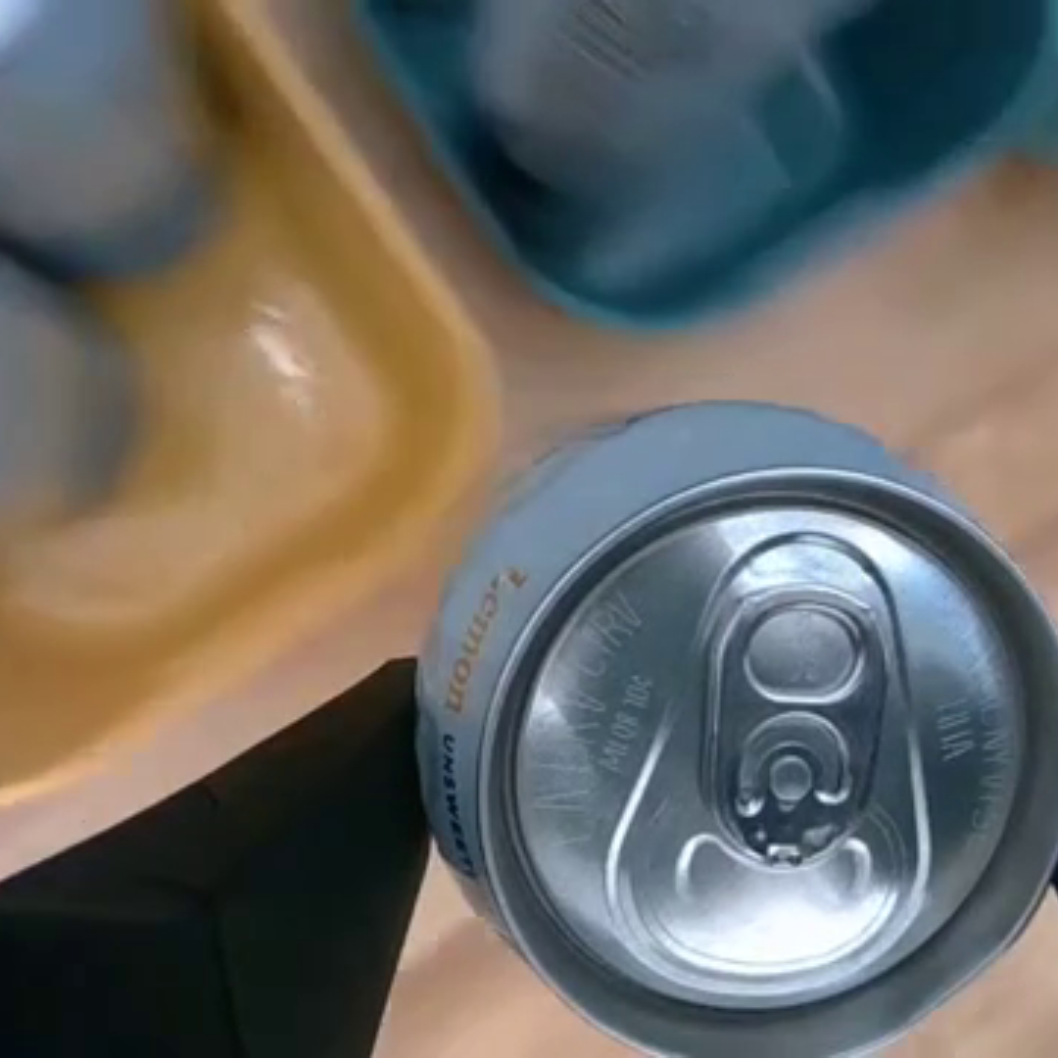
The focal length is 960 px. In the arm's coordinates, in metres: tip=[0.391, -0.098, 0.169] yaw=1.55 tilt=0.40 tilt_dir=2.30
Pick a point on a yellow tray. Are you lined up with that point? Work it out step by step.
Yellow tray: at (74, 633)
Spot straight below the gripper: (722, 704)
Error right in the picture ≈ -0.111 m
Error up in the picture ≈ -0.016 m (as if seen from straight overhead; perspective puts the point's pixel above the landing spot)
Picture right, in the arm's axes = (cos(yaw), sin(yaw)) = (cos(1.55), sin(1.55)) = (0.021, 1.000)
Picture up, in the arm's axes = (-sin(yaw), cos(yaw)) = (-1.000, 0.021)
Move = error right × picture right + error up × picture up = -0.111 × (0.021, 1.000) + (-0.016) × (-1.000, 0.021) = (0.014, -0.111) m
Target = tip + move = (0.391, -0.098) + (0.014, -0.111) = (0.405, -0.209) m
Distance to move = √(0.014² + (-0.111)²) = 0.112 m
Lined up (within 0.02 m)? 0.112 ≥ 0.02, so no
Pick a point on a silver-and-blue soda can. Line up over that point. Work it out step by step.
Silver-and-blue soda can: at (10, 104)
Spot straight below the gripper: (722, 704)
Error right in the picture ≈ -0.088 m
Error up in the picture ≈ 0.082 m
Picture right, in the arm's axes = (cos(yaw), sin(yaw)) = (cos(1.55), sin(1.55)) = (0.021, 1.000)
Picture up, in the arm's axes = (-sin(yaw), cos(yaw)) = (-1.000, 0.021)
Move = error right × picture right + error up × picture up = -0.088 × (0.021, 1.000) + 0.082 × (-1.000, 0.021) = (-0.084, -0.086) m
Target = tip + move = (0.391, -0.098) + (-0.084, -0.086) = (0.307, -0.184) m
Distance to move = √((-0.084)² + (-0.086)²) = 0.120 m
Lined up before the move (within 0.02 m)? 0.120 ≥ 0.02, so no
